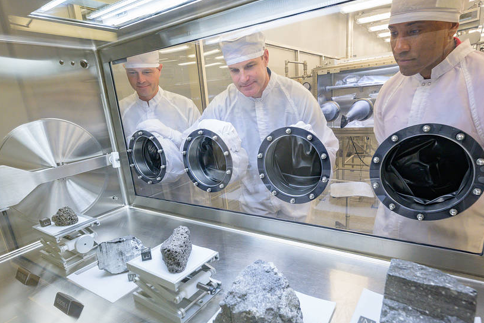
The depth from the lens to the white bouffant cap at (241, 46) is 1.30 metres.
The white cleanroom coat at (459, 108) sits 0.99 metres from the camera.
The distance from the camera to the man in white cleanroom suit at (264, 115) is 1.35 metres.
